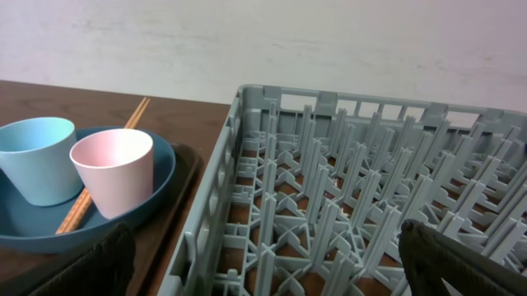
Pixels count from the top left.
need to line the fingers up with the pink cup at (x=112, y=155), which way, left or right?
left
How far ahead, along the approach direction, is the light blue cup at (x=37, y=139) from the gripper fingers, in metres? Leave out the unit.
0.206
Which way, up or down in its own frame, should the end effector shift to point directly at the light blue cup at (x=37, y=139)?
down
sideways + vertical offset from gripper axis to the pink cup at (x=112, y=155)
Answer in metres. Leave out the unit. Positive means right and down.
[-0.171, 0.064]
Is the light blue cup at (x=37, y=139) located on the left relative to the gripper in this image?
yes
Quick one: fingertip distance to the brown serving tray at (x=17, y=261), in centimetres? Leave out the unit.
28.8
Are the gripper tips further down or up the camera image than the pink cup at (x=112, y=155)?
down
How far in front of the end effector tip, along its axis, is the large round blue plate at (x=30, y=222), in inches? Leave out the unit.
6.0
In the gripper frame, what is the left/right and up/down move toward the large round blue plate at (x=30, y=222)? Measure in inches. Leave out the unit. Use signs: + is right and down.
[-9.9, 4.8]
